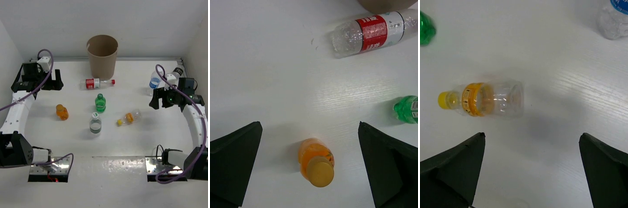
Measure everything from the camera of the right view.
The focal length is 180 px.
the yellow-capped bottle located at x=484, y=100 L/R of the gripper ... Left
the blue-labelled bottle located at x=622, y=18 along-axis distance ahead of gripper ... 148 mm
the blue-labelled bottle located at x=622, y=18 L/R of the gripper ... Right
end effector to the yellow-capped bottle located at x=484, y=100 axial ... 125 mm
